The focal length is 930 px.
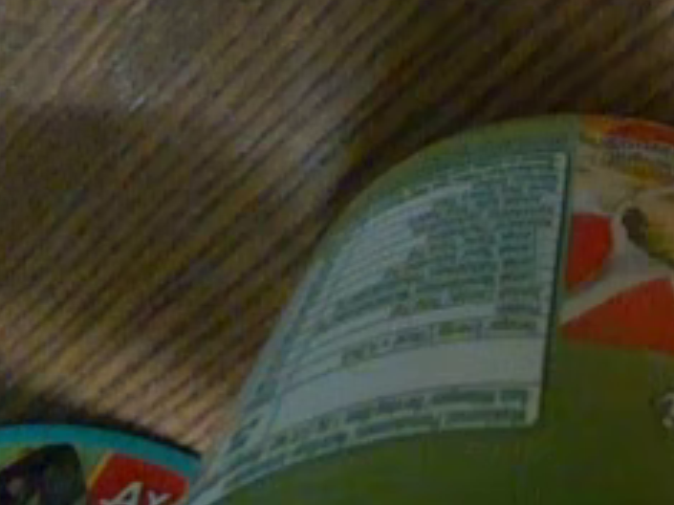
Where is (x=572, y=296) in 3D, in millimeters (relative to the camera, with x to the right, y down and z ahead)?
(17, 3, 66)

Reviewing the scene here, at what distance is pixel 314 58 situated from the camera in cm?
10.2

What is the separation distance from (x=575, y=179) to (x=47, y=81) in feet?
0.210

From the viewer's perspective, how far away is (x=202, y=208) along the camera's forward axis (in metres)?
0.117

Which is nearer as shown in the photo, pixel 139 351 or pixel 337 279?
pixel 337 279

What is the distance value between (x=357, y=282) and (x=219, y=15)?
4.0 cm

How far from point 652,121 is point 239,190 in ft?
0.161

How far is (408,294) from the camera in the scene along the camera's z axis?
7.1 cm

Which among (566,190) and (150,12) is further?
(150,12)

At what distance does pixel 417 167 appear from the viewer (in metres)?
0.098

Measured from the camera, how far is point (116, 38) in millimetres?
108

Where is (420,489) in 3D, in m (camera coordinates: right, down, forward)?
(0.005, 0.013, 0.054)

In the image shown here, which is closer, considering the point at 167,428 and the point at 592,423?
the point at 592,423

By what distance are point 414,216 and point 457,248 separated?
10 mm

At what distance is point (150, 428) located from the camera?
141mm

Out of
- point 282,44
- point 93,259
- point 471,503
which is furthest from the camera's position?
point 93,259

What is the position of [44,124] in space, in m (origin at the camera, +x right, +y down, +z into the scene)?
(-0.033, -0.015, 0.117)

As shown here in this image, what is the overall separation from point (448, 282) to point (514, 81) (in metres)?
0.035

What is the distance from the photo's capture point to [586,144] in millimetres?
86

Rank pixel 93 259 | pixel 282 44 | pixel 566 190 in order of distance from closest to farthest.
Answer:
1. pixel 566 190
2. pixel 282 44
3. pixel 93 259

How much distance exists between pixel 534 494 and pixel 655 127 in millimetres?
51

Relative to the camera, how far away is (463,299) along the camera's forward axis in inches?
2.67

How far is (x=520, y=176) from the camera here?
0.272 feet
